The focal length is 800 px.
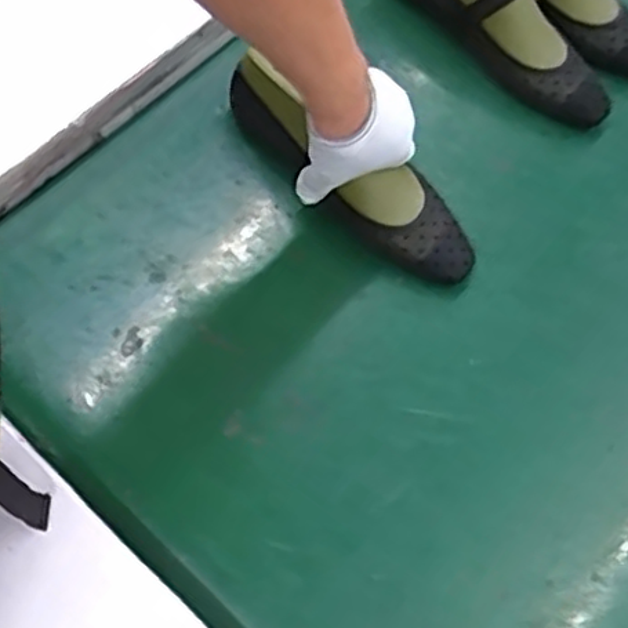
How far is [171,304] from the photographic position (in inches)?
28.25

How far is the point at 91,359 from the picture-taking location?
686 millimetres

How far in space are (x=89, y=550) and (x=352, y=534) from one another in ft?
0.664

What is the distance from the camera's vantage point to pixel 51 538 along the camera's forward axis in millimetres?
582

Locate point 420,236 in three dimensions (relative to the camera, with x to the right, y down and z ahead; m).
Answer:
(0.098, -0.073, 0.753)

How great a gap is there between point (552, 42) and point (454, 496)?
49.0cm

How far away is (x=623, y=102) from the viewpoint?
2.930 feet

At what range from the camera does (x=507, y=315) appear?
764mm

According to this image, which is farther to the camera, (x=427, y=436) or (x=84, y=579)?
(x=427, y=436)

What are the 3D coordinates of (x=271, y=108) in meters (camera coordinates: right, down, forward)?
(-0.041, -0.197, 0.756)

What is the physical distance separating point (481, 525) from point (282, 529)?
163 mm

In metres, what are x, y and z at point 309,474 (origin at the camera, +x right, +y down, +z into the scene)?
(-0.004, 0.129, 0.665)

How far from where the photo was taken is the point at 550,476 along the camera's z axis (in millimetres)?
695

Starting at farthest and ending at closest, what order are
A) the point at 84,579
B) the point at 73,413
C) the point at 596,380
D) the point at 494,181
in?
the point at 494,181
the point at 596,380
the point at 73,413
the point at 84,579

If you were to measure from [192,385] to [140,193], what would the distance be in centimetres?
20.2

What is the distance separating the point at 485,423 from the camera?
2.333 ft

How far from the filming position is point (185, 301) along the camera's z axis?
727mm

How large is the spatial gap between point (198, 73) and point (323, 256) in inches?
10.24

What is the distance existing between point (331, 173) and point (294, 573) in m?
0.326

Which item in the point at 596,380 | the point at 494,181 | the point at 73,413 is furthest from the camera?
the point at 494,181

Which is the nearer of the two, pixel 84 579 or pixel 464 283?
pixel 84 579

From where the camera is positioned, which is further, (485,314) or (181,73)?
(181,73)

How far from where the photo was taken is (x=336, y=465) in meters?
0.671
